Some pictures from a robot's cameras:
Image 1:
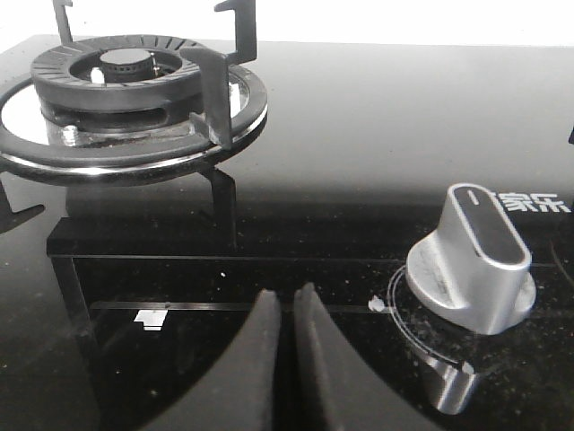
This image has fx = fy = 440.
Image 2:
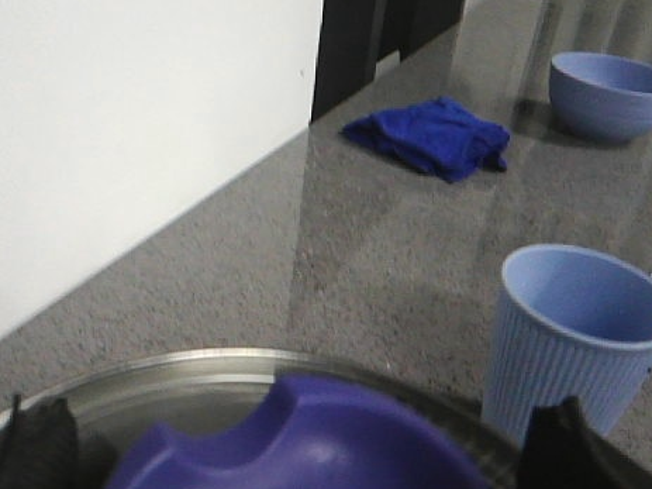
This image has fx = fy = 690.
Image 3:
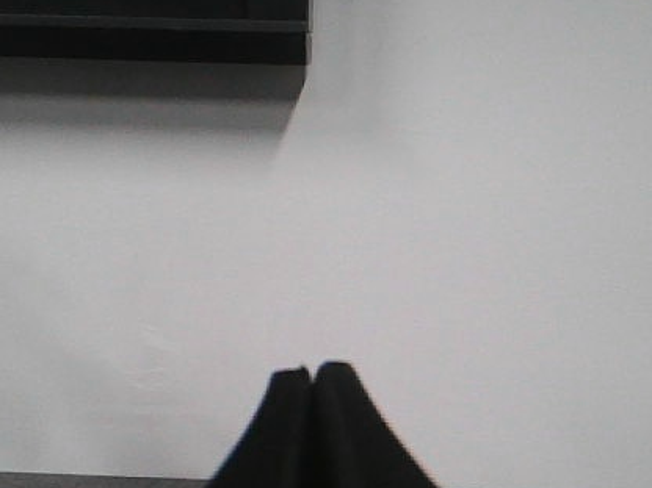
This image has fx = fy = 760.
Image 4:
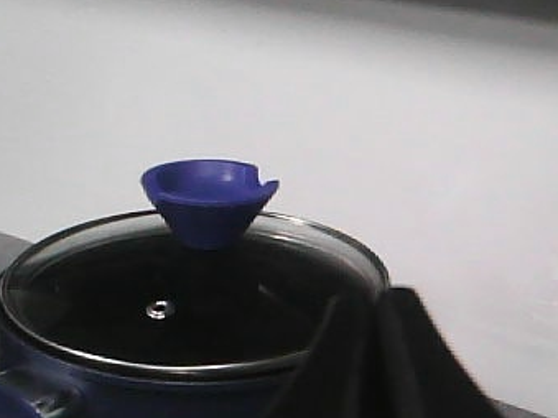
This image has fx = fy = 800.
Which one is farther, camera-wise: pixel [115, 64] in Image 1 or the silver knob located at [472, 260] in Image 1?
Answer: pixel [115, 64] in Image 1
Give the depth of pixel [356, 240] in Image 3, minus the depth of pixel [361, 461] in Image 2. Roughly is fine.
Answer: 44 centimeters
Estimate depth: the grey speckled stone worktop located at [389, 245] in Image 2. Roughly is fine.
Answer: 57 centimeters
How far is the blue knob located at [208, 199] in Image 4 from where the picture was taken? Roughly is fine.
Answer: 39 centimeters
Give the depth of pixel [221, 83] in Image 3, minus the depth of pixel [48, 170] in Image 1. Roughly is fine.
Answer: 28 centimeters
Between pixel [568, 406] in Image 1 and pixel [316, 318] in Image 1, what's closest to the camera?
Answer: pixel [316, 318] in Image 1
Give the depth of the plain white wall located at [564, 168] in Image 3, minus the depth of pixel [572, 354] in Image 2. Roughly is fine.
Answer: 21 centimeters
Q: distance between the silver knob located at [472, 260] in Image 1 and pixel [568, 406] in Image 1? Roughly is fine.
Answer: 5 centimeters
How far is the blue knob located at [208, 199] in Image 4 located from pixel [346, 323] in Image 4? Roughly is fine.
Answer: 29 centimeters
